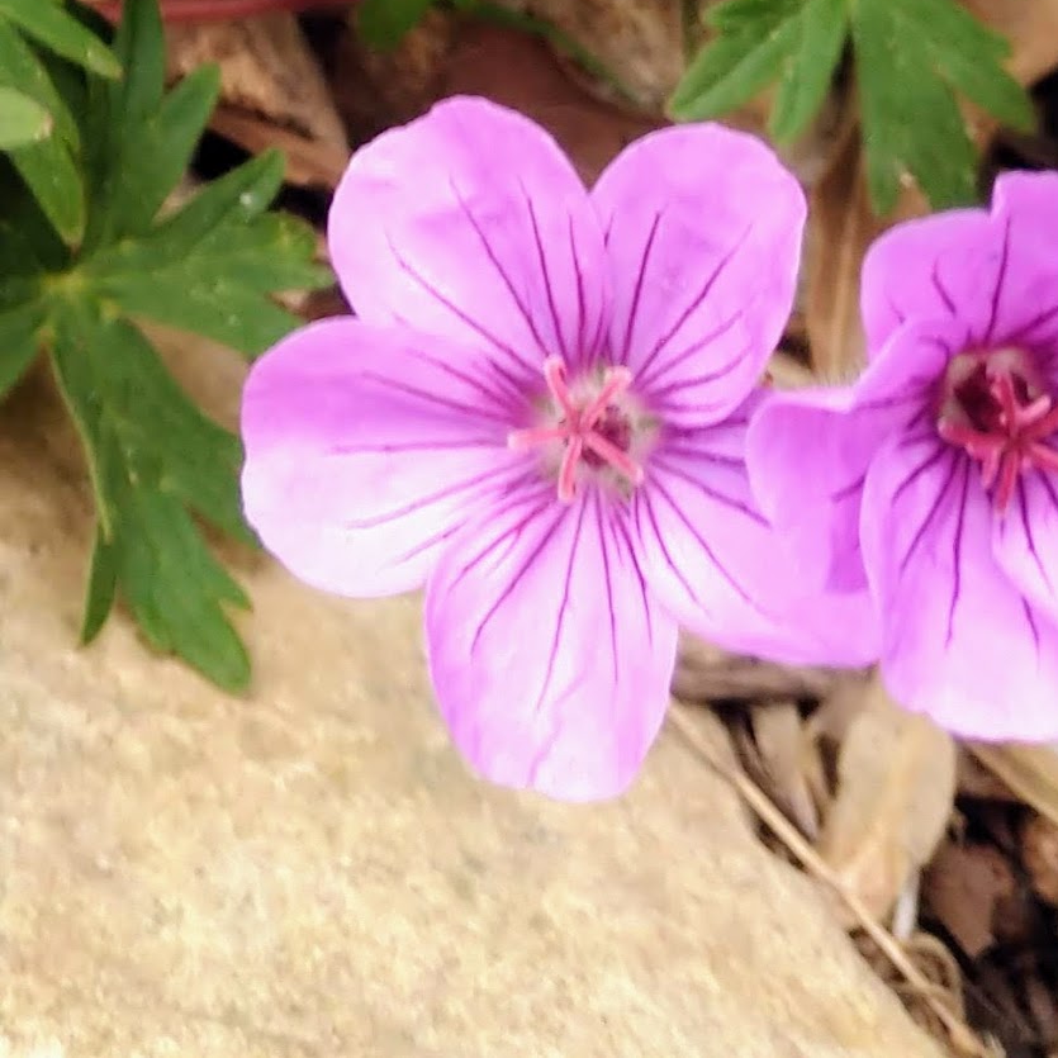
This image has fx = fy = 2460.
### Quick check: width of the dried leaf fragment seen at [888, 801] (inches)?
Around 0.3 inches.

### Width of the geranium flower seen at [541, 426] please. (in inches)
Around 1.4 inches.

### Tell me which of the fallen leaf seen at [257, 60] and the geranium flower seen at [541, 426] is more distant from the lens.
The fallen leaf.

